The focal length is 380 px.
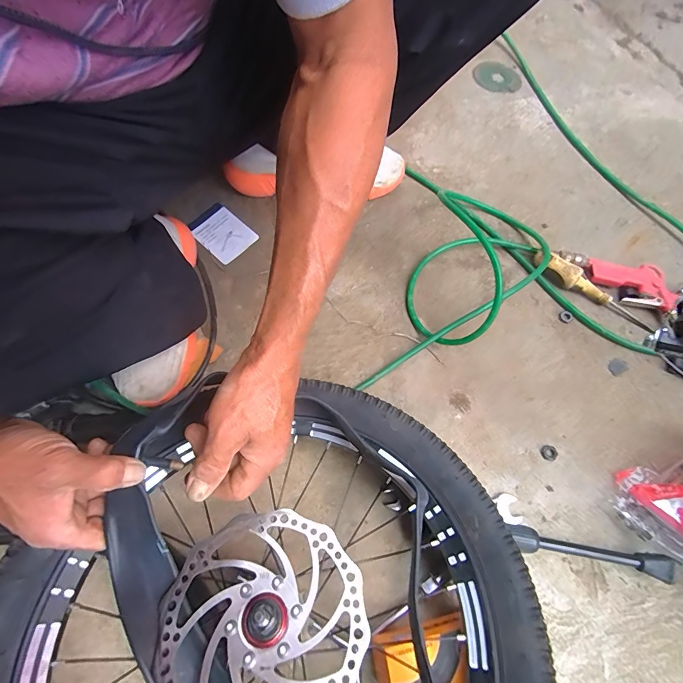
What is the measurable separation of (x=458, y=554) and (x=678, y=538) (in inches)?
10.58

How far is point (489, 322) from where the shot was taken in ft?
1.496

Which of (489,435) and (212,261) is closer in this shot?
(489,435)

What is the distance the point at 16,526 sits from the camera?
269 millimetres

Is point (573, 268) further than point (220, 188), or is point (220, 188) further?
point (220, 188)

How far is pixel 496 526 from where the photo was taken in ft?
1.152

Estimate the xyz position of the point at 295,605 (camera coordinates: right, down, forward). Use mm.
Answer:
(-35, 200, 290)

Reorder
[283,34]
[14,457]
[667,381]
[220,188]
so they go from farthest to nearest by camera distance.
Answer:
[220,188]
[667,381]
[283,34]
[14,457]

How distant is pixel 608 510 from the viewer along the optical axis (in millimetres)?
447

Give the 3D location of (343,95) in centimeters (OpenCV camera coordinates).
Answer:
(0.1, -17.1, 26.6)

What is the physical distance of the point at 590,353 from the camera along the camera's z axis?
0.531 m

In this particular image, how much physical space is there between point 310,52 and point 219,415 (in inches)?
10.72

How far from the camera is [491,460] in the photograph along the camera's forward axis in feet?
1.524

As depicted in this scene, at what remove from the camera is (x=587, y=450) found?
0.477m

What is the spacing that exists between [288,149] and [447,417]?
350 millimetres

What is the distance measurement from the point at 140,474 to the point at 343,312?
32.1 centimetres

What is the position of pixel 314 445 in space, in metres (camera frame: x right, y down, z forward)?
(-0.033, 0.124, 0.459)

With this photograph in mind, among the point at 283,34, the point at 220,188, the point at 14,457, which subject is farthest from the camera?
the point at 220,188

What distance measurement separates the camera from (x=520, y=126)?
2.338 feet

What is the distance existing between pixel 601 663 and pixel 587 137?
80.6 cm

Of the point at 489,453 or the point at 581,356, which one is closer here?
the point at 489,453

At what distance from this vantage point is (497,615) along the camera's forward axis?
0.319 metres

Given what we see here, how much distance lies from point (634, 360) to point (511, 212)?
0.283 m
